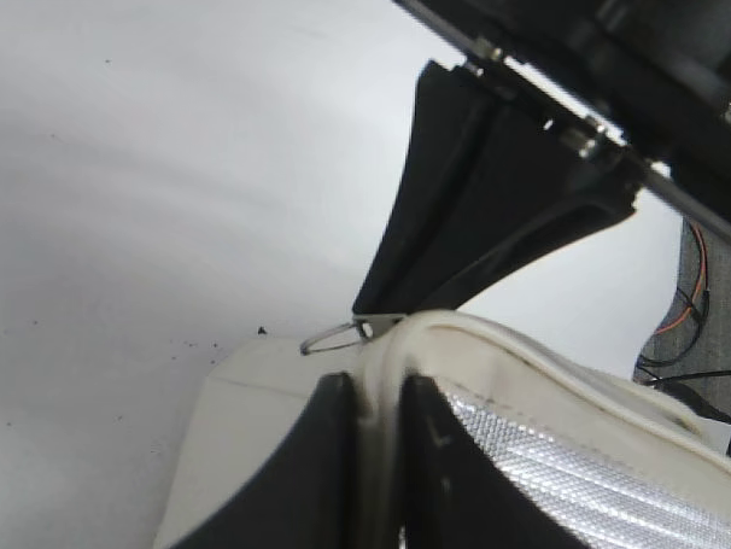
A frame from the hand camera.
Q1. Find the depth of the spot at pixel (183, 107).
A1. 26.0 cm or so.

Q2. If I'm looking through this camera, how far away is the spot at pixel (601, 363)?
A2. Roughly 32.3 cm.

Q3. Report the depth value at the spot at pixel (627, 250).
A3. 34.1 cm, roughly.

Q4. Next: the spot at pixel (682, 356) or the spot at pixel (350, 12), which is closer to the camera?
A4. The spot at pixel (350, 12) is the nearer one.

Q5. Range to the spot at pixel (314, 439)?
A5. It's roughly 9.1 cm from the lens.

